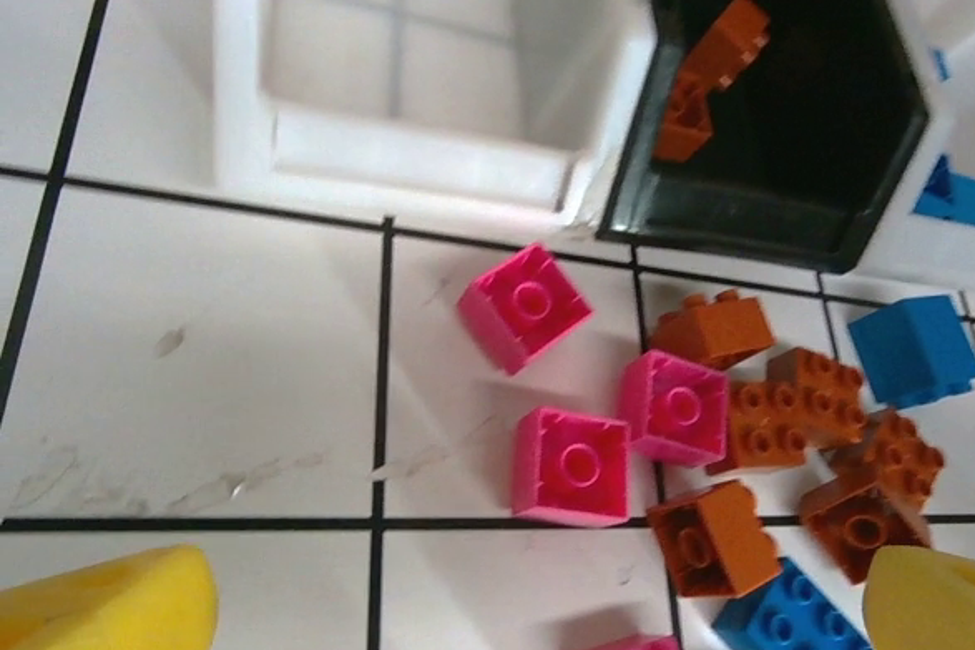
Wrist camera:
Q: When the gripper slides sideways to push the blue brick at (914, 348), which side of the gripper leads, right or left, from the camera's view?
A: right
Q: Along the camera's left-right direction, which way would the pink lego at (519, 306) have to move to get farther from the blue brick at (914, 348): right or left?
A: left
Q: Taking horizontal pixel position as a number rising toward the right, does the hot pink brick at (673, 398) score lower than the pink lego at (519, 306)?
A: no
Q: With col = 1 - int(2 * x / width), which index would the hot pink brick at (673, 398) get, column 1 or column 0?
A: column 0
